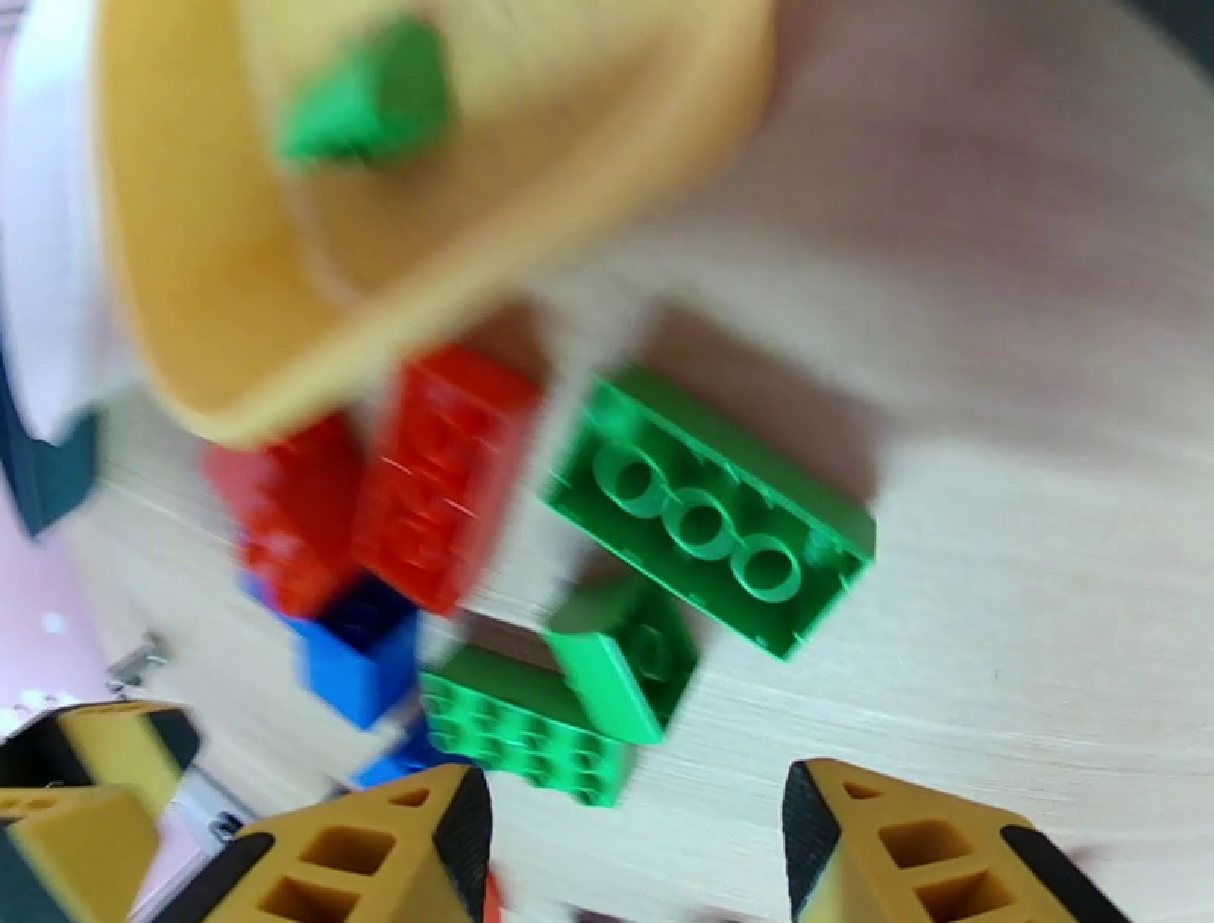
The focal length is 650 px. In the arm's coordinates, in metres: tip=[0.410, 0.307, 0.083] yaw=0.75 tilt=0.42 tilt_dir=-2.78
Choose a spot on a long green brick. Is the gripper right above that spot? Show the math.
Long green brick: at (706, 509)
Where the gripper would land: (748, 595)
Offset right in the image ≈ -0.007 m
Offset up in the image ≈ 0.027 m
Image right, in the arm's axes = (cos(yaw), sin(yaw)) = (cos(0.75), sin(0.75)) = (0.732, 0.682)
Image up, in the arm's axes = (-sin(yaw), cos(yaw)) = (-0.682, 0.732)
Move = offset right * image right + offset up * image up = -0.007 * (0.732, 0.682) + 0.027 * (-0.682, 0.732) = (-0.024, 0.015) m
Goal = tip + move = (0.410, 0.307) + (-0.024, 0.015) = (0.386, 0.322) m
Distance to move = sqrt((-0.024)^2 + 0.015^2) = 0.028 m
Lined up (within 0.02 m)? 0.028 >= 0.02, so no
